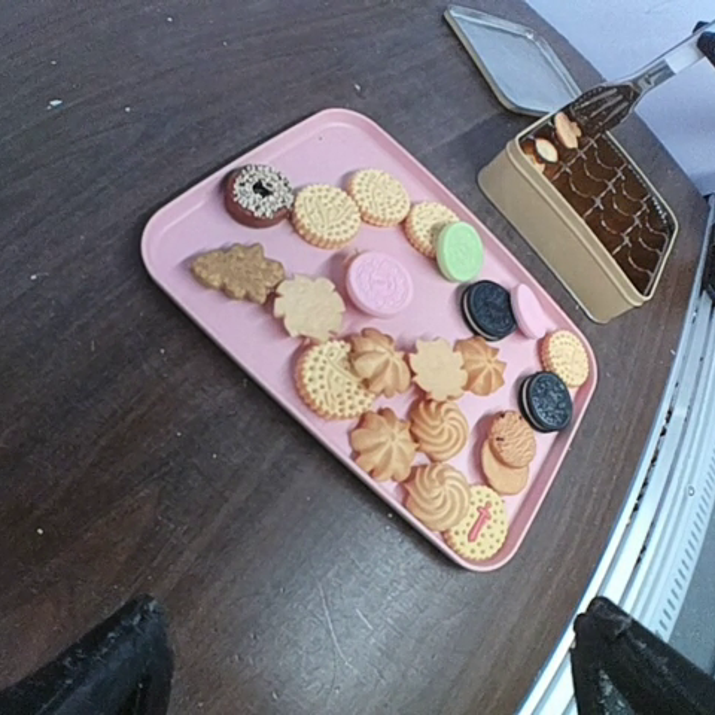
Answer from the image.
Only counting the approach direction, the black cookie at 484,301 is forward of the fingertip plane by 28cm.
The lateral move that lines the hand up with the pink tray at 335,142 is 3cm left.
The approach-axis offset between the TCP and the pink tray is 34cm.
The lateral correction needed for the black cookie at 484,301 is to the right.
